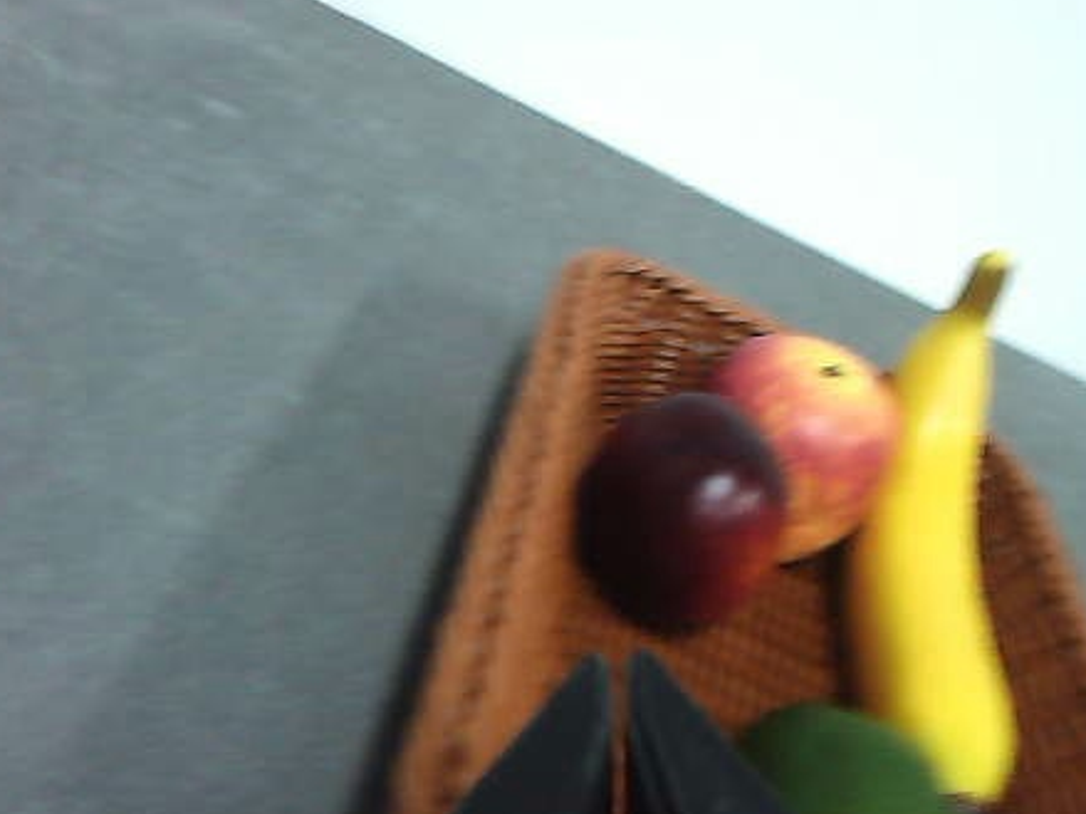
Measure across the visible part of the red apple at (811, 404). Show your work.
Actual span ≈ 6.9 cm
Edge pixels: (785, 332), (855, 525)
Span in pixels = sqrt((855 - 785)^2 + (525 - 332)^2) = 205 px
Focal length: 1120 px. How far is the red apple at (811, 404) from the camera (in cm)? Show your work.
Depth = focal length * actual span / span in pixels = 1120 * 6.9 / 205 = 37.7 cm
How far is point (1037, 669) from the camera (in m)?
0.343
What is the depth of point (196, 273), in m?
0.383
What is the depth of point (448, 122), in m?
0.624
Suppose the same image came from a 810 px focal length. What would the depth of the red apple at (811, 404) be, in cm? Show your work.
Depth = focal length * actual span / span in pixels = 810 * 6.9 / 205 = 27.3 cm
